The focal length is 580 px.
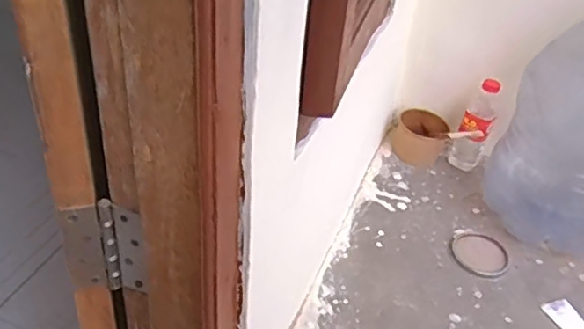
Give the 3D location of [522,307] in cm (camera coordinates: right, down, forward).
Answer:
(35.0, 21.7, 88.1)

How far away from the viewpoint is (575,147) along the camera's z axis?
34.05 inches

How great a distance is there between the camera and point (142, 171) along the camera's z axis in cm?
45.7

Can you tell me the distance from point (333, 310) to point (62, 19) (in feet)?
1.867

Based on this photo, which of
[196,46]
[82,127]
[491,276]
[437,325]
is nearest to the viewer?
[196,46]

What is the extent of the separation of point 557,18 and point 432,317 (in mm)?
593

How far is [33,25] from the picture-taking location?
0.407 meters

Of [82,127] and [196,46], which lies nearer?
[196,46]

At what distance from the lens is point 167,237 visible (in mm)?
491

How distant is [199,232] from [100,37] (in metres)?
0.171

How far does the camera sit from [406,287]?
886 millimetres

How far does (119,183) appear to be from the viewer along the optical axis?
49.1 cm

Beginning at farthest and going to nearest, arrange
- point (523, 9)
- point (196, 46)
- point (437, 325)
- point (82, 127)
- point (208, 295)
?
point (523, 9) → point (437, 325) → point (208, 295) → point (82, 127) → point (196, 46)

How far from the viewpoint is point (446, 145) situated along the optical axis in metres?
1.160

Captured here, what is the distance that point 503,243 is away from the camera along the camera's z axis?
0.980 m

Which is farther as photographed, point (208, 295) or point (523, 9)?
point (523, 9)

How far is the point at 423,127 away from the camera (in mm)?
1154

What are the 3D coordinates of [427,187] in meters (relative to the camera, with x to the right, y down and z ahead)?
(0.251, 0.043, 1.078)

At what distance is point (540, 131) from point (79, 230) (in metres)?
0.682

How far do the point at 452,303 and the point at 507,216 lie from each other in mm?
220

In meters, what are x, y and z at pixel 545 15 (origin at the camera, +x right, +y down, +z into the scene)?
(0.461, -0.271, 1.055)

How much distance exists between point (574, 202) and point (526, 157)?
9.9 centimetres
